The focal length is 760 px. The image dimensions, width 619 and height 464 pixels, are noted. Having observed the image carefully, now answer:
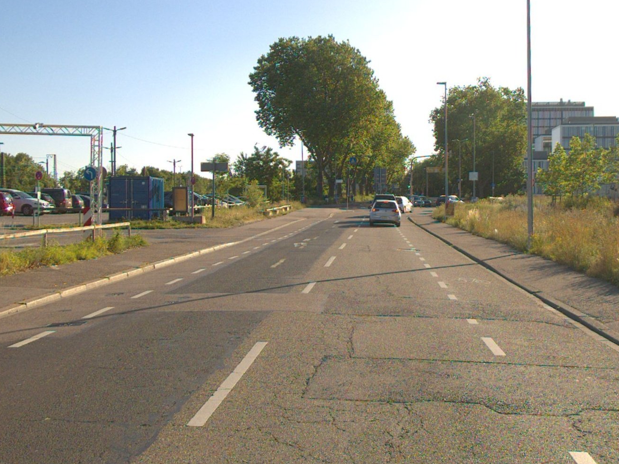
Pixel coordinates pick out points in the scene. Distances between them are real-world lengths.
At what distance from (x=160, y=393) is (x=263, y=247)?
16.0 m

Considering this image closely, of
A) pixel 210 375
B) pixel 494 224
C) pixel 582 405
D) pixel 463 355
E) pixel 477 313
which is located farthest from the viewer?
pixel 494 224

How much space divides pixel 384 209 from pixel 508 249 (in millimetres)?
21992

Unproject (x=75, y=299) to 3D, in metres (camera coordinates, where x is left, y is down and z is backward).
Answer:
(3.60, 0.98, -12.05)

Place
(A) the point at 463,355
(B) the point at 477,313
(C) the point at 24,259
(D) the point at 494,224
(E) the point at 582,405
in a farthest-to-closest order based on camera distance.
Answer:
(D) the point at 494,224
(C) the point at 24,259
(B) the point at 477,313
(A) the point at 463,355
(E) the point at 582,405

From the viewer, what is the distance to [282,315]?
376 inches

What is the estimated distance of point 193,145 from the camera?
131 ft

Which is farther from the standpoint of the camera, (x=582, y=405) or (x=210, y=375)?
(x=210, y=375)

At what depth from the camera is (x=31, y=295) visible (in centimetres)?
1230

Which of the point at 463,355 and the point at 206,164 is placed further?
the point at 206,164

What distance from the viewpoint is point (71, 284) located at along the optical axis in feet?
44.9

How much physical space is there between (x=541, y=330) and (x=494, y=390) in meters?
3.09

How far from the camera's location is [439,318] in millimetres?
9655

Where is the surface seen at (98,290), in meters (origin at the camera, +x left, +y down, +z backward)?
(3.56, 0.94, -13.18)

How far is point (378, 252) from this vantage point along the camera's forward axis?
20.0 metres

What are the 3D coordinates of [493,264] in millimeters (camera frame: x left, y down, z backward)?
(-4271, 721, -17504)

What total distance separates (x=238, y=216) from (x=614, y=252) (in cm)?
3249

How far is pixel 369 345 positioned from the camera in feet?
25.8

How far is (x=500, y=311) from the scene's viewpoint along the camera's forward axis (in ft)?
33.9

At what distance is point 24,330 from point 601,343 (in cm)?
661

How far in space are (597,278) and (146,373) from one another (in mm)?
9792

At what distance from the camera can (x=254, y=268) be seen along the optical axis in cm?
1579

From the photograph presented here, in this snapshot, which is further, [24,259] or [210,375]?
[24,259]
